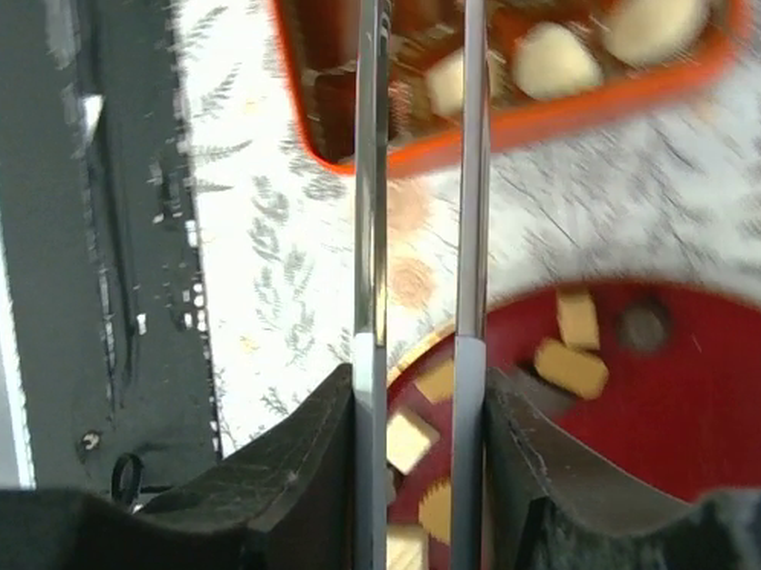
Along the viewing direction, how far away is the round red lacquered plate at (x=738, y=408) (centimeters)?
Close to 32.8 centimetres.
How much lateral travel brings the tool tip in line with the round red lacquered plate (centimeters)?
Estimate: 15.8 centimetres to the right.
